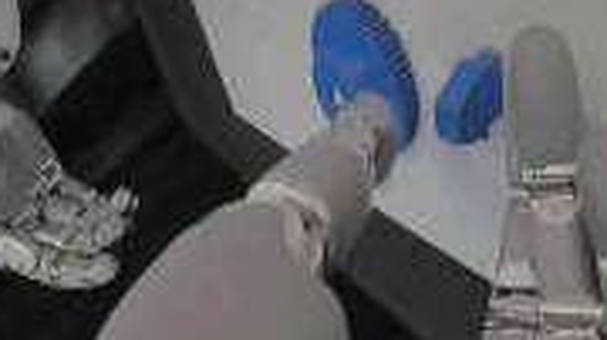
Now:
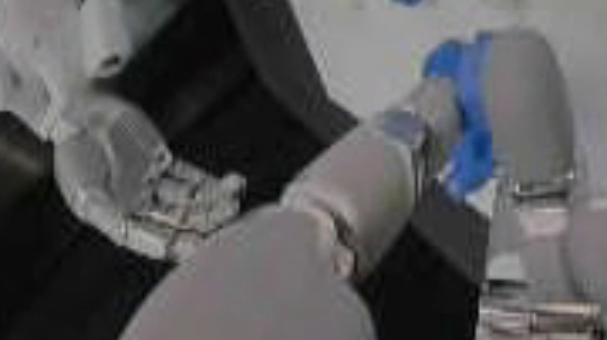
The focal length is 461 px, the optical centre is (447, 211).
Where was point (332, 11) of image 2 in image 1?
out of view
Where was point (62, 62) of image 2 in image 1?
out of view
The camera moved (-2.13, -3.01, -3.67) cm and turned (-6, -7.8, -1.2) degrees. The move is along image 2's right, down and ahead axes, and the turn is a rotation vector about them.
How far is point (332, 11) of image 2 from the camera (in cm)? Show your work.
Match in image 1: out of view, so can't triangulate
Estimated depth ≈ 32.2 cm
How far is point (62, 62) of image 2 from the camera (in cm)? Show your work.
Match in image 1: out of view, so can't triangulate
Estimated depth ≈ 28.6 cm
